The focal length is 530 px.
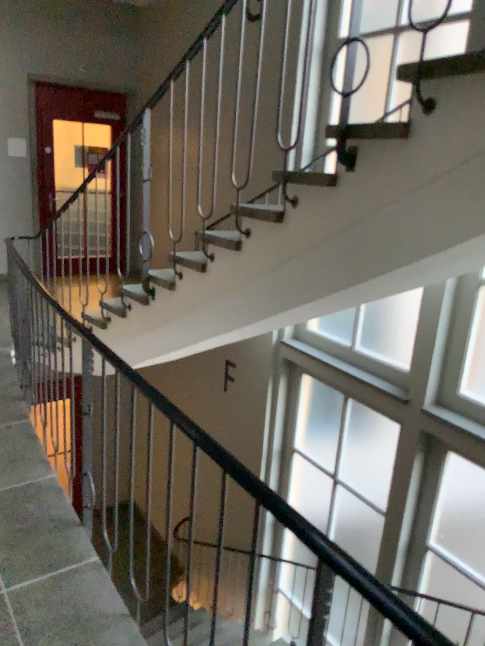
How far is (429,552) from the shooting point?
4102 mm

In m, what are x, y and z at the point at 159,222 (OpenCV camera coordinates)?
(-0.47, -0.53, 2.99)

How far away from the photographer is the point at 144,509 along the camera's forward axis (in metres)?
1.82

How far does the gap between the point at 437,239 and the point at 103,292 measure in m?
2.38

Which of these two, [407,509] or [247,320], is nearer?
[247,320]

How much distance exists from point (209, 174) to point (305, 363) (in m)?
2.75

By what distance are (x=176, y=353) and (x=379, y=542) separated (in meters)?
2.37

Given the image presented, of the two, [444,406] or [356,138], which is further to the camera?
[444,406]

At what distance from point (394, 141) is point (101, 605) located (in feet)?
6.35

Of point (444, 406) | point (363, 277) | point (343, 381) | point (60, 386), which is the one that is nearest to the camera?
point (363, 277)

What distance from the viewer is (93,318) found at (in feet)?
12.2

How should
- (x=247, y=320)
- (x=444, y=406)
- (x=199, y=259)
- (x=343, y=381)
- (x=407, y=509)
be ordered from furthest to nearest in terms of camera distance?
(x=343, y=381)
(x=407, y=509)
(x=444, y=406)
(x=247, y=320)
(x=199, y=259)

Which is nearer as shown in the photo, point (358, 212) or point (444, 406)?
point (358, 212)

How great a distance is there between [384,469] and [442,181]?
365cm

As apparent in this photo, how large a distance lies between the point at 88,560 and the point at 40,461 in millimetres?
822

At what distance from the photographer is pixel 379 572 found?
14.4ft

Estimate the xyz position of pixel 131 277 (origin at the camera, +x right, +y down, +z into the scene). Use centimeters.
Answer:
(-70, -24, 337)

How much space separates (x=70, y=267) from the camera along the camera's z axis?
4.03m

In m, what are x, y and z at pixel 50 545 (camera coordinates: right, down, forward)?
(-0.80, 0.97, 2.22)

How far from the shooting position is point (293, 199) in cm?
219

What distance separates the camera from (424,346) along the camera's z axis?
12.7ft

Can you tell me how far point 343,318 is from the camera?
4.68 m

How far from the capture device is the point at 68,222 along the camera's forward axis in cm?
399
